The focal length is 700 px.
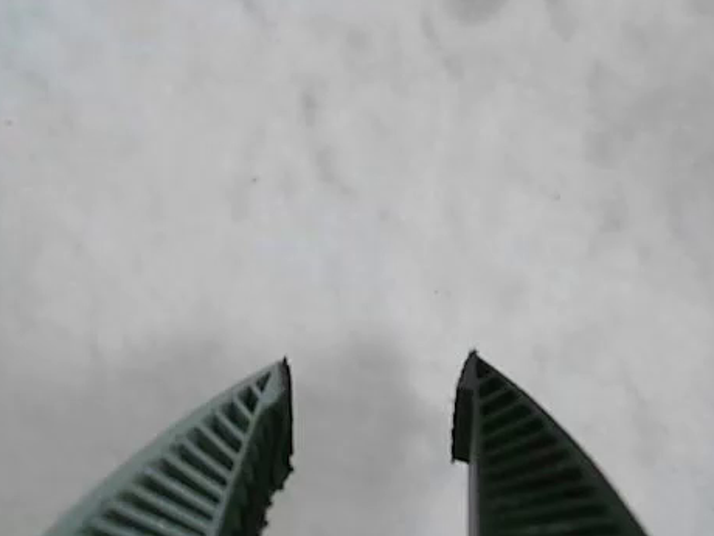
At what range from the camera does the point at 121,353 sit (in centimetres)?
14.7

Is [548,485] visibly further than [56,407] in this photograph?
No

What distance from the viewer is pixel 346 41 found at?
0.160m

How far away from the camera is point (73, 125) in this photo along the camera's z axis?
0.516 feet

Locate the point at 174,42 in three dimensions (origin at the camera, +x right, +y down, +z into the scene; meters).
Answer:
(-0.043, -0.053, 0.161)

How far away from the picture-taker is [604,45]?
0.158m

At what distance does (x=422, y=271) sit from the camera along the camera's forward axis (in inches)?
5.88

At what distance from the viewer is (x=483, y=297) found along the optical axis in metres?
0.148

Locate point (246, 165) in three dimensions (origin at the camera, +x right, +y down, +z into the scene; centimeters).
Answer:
(-2.5, -2.3, 15.5)

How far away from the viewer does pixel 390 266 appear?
5.90 inches

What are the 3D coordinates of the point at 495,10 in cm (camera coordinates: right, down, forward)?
(3.2, -5.9, 16.1)

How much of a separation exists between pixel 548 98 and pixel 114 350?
10.9 cm

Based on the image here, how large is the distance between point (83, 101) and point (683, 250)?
5.36 inches

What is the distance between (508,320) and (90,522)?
91 millimetres

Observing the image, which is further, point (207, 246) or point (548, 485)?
point (207, 246)

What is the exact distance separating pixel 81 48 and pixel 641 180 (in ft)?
0.427

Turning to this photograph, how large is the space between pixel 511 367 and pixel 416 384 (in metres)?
0.020

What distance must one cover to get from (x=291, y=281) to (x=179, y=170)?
0.036 m

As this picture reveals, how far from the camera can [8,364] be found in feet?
0.484

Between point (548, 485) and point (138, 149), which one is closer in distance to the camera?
point (548, 485)

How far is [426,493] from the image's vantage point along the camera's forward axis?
0.141 meters
